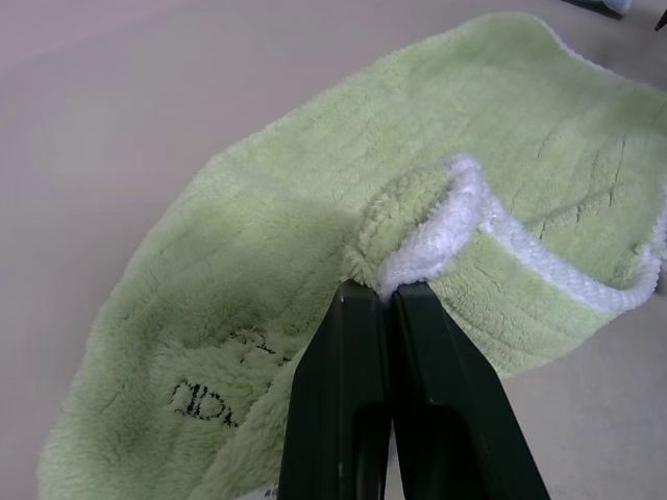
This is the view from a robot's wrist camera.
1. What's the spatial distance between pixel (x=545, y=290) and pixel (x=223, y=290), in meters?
Approximately 0.088 meters.
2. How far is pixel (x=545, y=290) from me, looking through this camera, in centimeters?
Approximately 10.6 centimeters.
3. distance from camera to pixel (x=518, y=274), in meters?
Approximately 0.101 meters.
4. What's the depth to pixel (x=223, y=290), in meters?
Approximately 0.119 meters.
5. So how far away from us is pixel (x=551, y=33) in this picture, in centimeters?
Approximately 30.6 centimeters.
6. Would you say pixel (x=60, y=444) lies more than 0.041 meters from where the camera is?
Yes.
